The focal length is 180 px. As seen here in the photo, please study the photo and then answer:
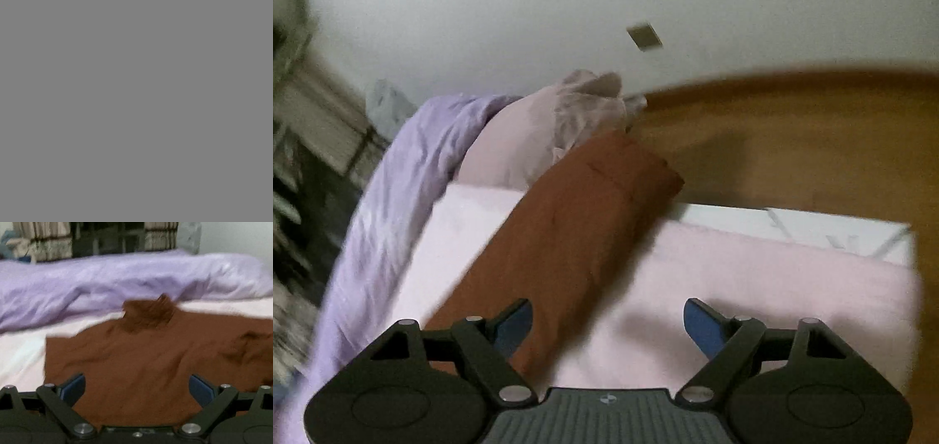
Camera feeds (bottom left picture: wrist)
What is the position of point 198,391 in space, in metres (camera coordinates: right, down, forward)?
(0.043, 0.041, 0.120)

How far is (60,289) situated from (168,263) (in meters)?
0.462

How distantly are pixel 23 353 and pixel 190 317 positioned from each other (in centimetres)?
43.5

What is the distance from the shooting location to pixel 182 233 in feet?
7.381

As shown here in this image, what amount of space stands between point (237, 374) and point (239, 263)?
0.807 m

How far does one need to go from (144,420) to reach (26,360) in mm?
315

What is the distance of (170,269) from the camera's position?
28.45 inches

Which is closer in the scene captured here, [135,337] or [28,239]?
[135,337]

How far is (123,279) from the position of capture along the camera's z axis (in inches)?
24.26

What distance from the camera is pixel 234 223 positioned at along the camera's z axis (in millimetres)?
1490

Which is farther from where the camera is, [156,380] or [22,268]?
[22,268]

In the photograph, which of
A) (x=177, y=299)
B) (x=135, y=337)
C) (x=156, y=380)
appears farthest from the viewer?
(x=177, y=299)

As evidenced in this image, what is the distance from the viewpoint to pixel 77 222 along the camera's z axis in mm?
2550

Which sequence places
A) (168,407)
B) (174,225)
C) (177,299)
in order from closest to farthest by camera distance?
(168,407) < (177,299) < (174,225)

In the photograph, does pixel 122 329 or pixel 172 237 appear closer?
pixel 122 329

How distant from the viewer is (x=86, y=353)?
35.4cm

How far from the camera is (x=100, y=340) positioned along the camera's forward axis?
15.55 inches

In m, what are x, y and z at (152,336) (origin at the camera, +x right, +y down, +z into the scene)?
(0.035, 0.007, 0.402)

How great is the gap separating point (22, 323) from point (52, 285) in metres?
0.260

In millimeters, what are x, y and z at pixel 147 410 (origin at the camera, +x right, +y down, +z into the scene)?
(14, 98, 222)

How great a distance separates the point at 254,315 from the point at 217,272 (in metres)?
0.295

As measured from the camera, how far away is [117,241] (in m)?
2.905

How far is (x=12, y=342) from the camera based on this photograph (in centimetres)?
44.0
